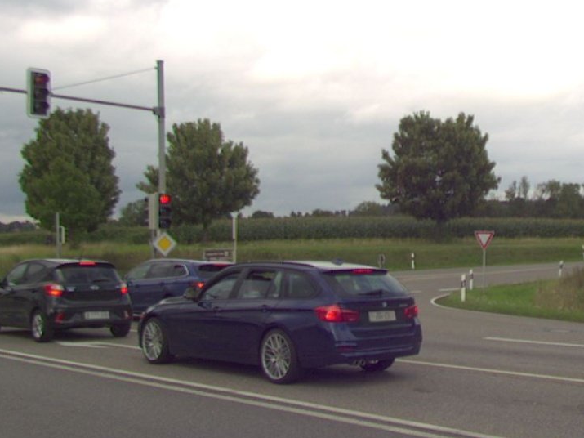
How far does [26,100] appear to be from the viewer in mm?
24211

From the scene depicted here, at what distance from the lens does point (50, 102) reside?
81.2 feet

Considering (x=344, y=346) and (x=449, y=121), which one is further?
(x=449, y=121)

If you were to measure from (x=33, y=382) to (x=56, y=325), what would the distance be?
457cm

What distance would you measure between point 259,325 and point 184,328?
5.44 ft

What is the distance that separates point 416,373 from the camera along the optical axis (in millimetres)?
10359

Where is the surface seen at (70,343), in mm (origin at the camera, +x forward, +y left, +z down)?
(15468, 3922, 2209)

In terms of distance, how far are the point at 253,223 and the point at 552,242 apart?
27.6 meters

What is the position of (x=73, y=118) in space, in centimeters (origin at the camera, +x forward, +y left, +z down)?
(7822, 1934, -876)

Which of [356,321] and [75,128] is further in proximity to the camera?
[75,128]

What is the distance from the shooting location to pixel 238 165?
62.1 m

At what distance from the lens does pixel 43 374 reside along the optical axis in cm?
1117

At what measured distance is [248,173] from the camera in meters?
62.6

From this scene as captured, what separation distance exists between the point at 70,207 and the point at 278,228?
75.3 ft

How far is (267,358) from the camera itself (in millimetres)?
9851

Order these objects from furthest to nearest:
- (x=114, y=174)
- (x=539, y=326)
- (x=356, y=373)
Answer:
(x=114, y=174)
(x=539, y=326)
(x=356, y=373)

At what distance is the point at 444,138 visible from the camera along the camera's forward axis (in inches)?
2459

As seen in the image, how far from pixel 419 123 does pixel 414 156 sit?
2581mm

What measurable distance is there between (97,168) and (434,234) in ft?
103

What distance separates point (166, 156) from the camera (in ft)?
206

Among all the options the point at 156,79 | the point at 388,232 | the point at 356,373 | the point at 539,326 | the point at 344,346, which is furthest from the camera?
the point at 388,232

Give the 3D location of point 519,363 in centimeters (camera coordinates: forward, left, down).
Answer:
(1134, -328, 202)

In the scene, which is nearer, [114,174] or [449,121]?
[449,121]
